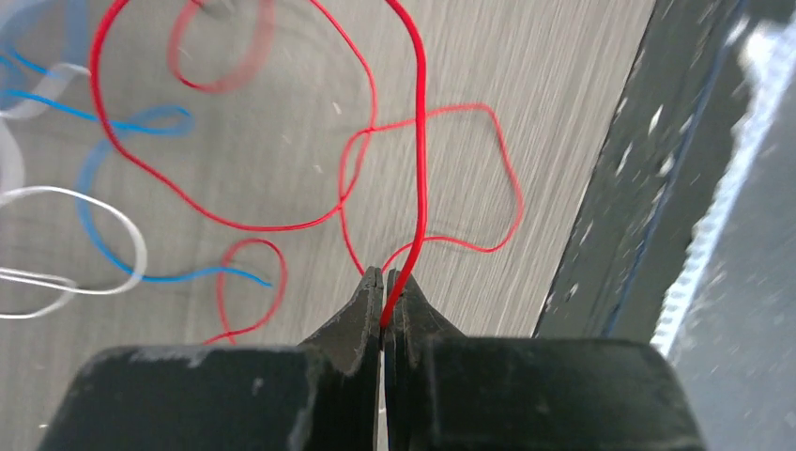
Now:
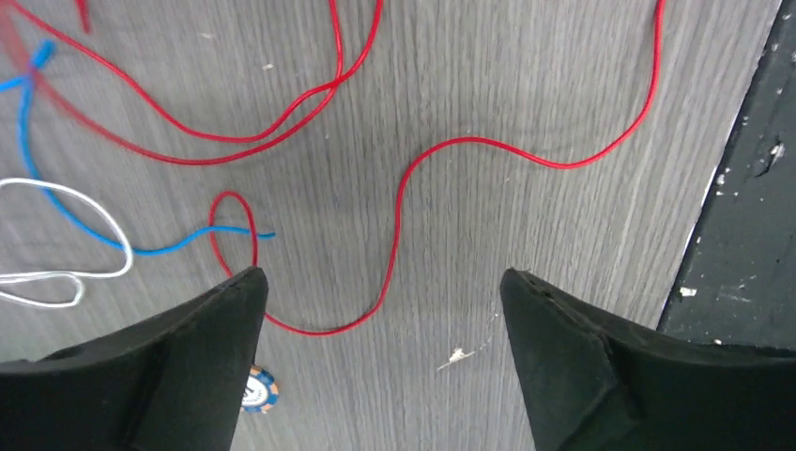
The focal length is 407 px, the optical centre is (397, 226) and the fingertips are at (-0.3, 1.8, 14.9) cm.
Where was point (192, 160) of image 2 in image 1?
[230, 220]
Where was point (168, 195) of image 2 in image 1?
[196, 234]
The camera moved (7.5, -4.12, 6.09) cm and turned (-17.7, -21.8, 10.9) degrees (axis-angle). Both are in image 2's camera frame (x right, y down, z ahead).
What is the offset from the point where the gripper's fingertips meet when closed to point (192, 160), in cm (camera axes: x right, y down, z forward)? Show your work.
Same point in image 1: (230, 220)
Lens distortion: small
With the camera's turn undone = (230, 220) rotated by (17.7, 21.8, -10.9) degrees = (380, 111)
Parallax in x = 380 - 192 = 188 px
Pixels from centre = 380 - 397 = -17 px
Depth = (focal length * move right - pixels from centre * move ahead) / parallax = (407 * 7.5 - (-17) * 6.09) / 188 = (3052.5 - (-103.53)) / 188 = 3156.03 / 188 = 16.8 cm
Right of the camera = (x - centre x) * depth / focal length = (192 - 397) * 16.8 / 407 = -8.5 cm
Down from the camera = (y - centre y) * depth / focal length = (160 - 226) * 16.8 / 407 = -2.7 cm
From the fingertips = (right, down, depth) - fingertips = (-8.5, -2.7, 16.8) - (-0.3, 1.8, 14.9) = (-8.2, -4.5, 1.9) cm
If I closed now, would that point be between the fingertips? no
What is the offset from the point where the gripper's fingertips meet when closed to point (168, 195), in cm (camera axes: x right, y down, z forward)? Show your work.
Same point in image 1: (196, 234)
Lens distortion: small
With the camera's turn undone = (196, 234) rotated by (17.7, 21.8, -10.9) degrees = (355, 132)
Parallax in x = 355 - 168 = 187 px
Pixels from centre = 355 - 397 = -42 px
Depth = (focal length * move right - pixels from centre * move ahead) / parallax = (407 * 7.5 - (-42) * 6.09) / 187 = (3052.5 - (-255.78)) / 187 = 3308.28 / 187 = 17.7 cm
Right of the camera = (x - centre x) * depth / focal length = (168 - 397) * 17.7 / 407 = -10.0 cm
Down from the camera = (y - centre y) * depth / focal length = (195 - 226) * 17.7 / 407 = -1.3 cm
From the fingertips = (right, down, depth) - fingertips = (-10.0, -1.3, 17.7) - (-0.3, 1.8, 14.9) = (-9.7, -3.1, 2.8) cm
If I closed now, would that point be between the fingertips? no
